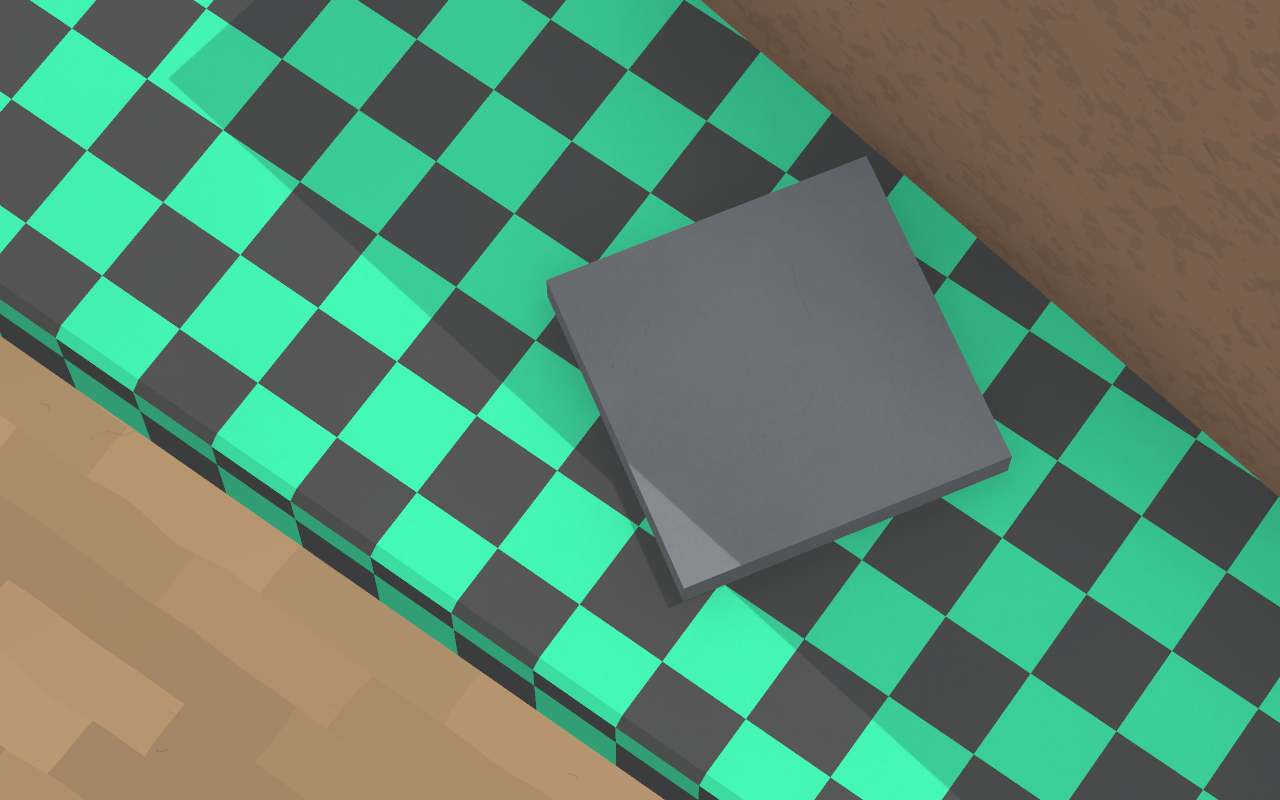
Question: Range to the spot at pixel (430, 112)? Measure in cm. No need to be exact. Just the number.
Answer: 67

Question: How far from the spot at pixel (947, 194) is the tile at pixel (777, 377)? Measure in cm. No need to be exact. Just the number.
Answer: 5

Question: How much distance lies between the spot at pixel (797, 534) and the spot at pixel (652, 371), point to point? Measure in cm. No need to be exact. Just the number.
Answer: 4

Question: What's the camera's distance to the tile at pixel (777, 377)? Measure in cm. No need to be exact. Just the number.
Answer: 64

